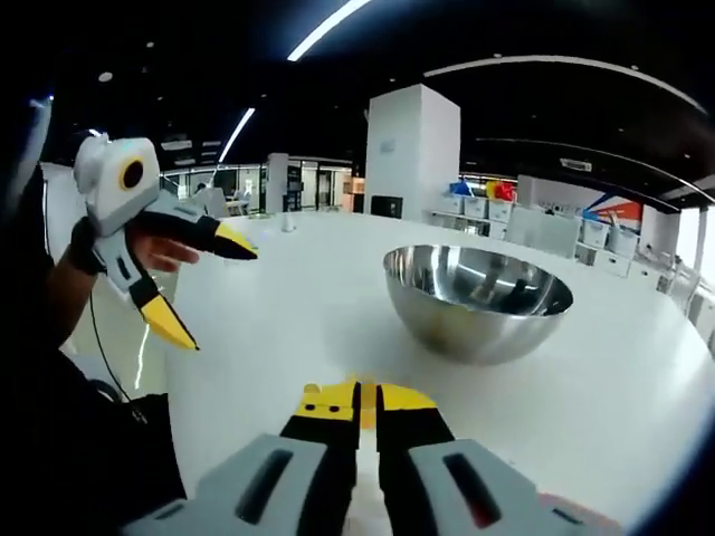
estimated depth of point (311, 380): 0.19 meters
distant one of point (370, 197), point (282, 418): Point (370, 197)
Euclidean distance point (406, 182) to point (370, 197): 0.69 meters
depth of point (444, 197): 2.70 meters
point (406, 182) distance to camera: 2.90 meters
depth of point (521, 144): 3.97 meters
